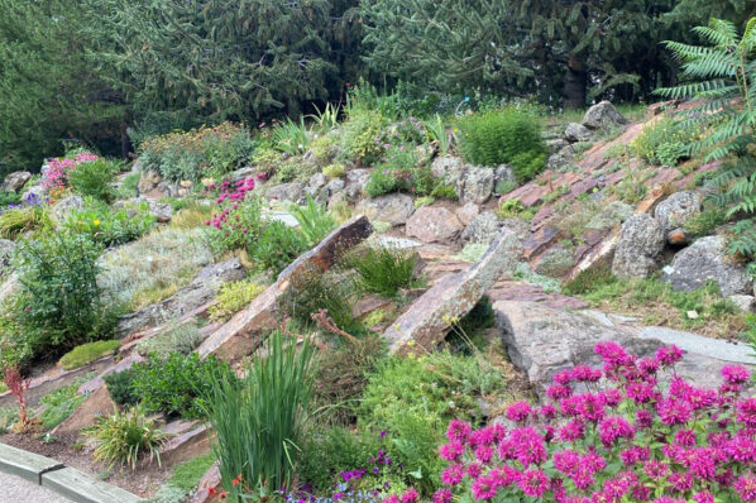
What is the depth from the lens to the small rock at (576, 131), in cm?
905.5
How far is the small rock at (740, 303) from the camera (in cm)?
474.6
